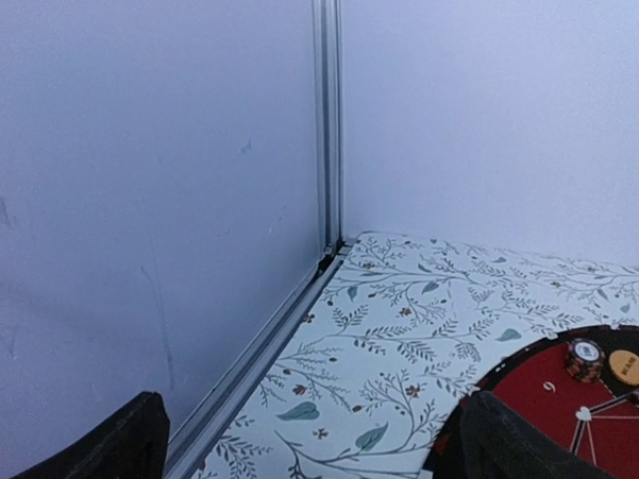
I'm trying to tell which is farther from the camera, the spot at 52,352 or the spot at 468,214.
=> the spot at 468,214
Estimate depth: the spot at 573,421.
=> 22.4 cm
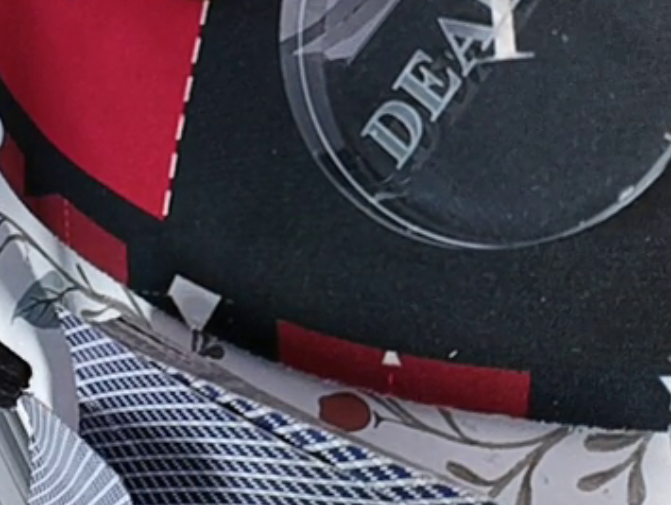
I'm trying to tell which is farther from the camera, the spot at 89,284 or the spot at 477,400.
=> the spot at 89,284
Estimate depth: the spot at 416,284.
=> 9.3 cm
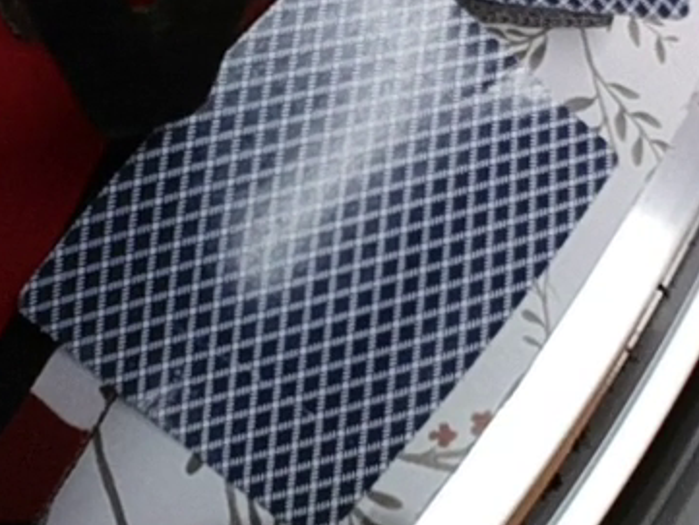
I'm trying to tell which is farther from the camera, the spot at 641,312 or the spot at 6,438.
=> the spot at 641,312
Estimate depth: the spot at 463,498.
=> 10.5 cm
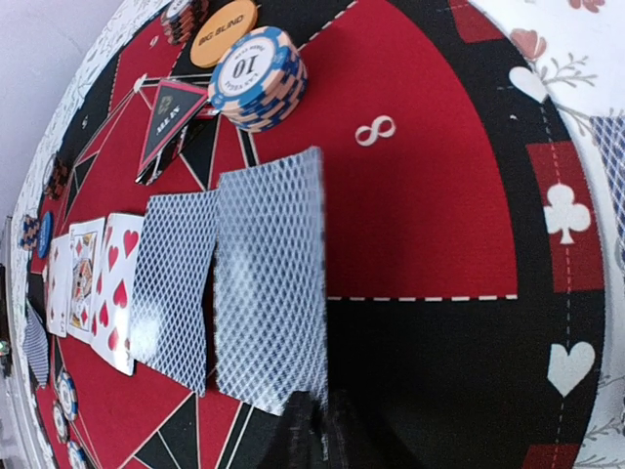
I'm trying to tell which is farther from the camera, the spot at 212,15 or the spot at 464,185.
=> the spot at 212,15
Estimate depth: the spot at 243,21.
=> 15.2 cm
